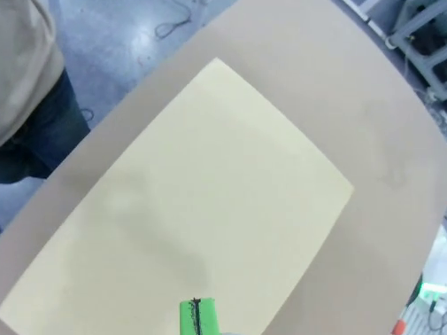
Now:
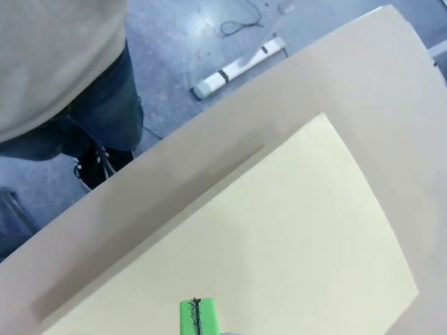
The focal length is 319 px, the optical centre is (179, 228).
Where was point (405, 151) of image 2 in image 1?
[324, 85]
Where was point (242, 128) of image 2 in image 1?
[168, 95]
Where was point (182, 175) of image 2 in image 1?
[127, 142]
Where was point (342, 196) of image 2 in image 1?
[250, 116]
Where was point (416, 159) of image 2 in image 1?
[336, 90]
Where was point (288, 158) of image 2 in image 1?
[195, 96]
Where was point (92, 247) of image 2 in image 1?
[65, 215]
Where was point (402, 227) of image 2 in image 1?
[337, 150]
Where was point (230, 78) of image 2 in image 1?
hidden
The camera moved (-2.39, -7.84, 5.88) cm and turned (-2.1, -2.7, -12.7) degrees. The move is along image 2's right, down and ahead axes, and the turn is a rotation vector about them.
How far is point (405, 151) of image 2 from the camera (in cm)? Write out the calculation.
Match in image 1: (324, 85)
Lens distortion: too large to triangulate
Depth by eye ≈ 38.2 cm
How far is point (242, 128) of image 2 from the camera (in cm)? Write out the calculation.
Match in image 1: (168, 95)
Lens distortion: too large to triangulate
Depth by eye ≈ 34.1 cm
